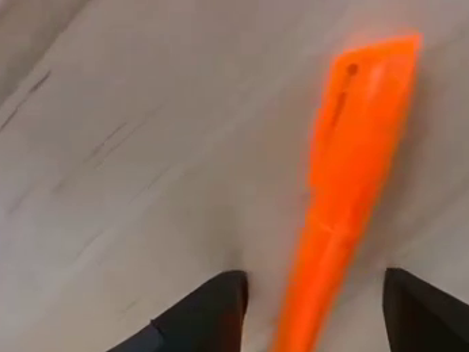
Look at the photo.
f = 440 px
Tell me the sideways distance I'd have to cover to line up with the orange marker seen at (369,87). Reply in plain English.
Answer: The arm's lateral step to align the jaws with the orange marker seen at (369,87) is 0.3 centimeters right.
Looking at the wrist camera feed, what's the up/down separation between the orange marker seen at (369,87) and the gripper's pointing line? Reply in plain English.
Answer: In the end effector's frame, the orange marker seen at (369,87)'s up/down displacement from the approach line is 5.1 centimeters up.
